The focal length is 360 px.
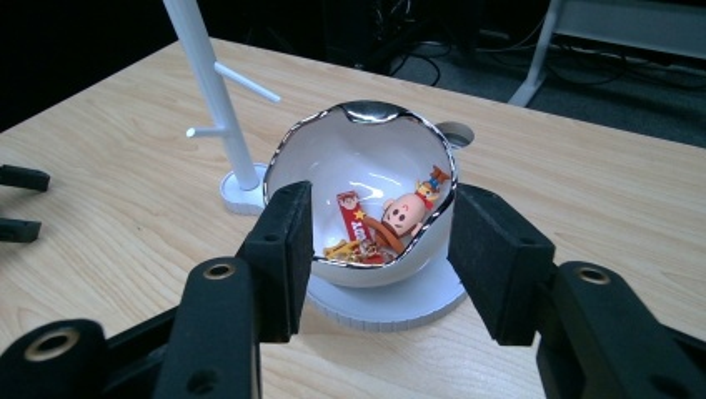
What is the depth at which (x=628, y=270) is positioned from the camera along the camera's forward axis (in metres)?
0.276

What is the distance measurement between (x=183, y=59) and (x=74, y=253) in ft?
1.285

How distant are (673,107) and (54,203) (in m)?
1.961

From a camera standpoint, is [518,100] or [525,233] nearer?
[525,233]

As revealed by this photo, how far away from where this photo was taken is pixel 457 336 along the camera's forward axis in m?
0.253

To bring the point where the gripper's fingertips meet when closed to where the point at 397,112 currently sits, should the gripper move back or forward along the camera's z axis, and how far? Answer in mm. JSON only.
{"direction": "forward", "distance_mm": 128}

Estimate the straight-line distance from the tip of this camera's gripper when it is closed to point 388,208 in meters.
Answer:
0.161

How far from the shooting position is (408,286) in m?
0.267

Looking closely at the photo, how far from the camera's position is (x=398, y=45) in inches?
68.87

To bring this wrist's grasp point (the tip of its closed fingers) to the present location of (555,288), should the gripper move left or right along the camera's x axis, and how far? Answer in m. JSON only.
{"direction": "right", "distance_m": 0.030}

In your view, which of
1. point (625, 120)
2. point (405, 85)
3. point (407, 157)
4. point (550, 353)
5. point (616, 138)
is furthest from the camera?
point (625, 120)

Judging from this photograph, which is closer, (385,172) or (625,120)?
(385,172)

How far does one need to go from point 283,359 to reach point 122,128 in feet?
1.305

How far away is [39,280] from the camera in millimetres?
320

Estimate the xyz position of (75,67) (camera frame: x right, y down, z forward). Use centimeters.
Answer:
(-63.6, -30.4, 82.5)

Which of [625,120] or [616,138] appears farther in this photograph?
[625,120]

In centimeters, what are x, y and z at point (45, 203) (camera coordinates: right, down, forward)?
(-33.2, 0.5, 38.8)

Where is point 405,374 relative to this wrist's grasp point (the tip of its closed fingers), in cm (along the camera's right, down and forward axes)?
(2.6, 11.0, 12.6)

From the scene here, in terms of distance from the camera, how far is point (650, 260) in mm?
281

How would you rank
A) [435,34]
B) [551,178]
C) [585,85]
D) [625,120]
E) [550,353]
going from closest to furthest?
1. [550,353]
2. [551,178]
3. [625,120]
4. [585,85]
5. [435,34]

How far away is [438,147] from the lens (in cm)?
24.4

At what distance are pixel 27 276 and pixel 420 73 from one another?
1.682m

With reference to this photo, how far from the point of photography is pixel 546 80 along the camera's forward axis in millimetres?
1634

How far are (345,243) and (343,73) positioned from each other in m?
0.325

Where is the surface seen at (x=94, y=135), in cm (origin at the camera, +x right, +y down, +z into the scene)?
(-33.8, -8.4, 47.0)

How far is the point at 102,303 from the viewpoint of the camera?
297mm

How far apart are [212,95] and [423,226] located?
191 mm
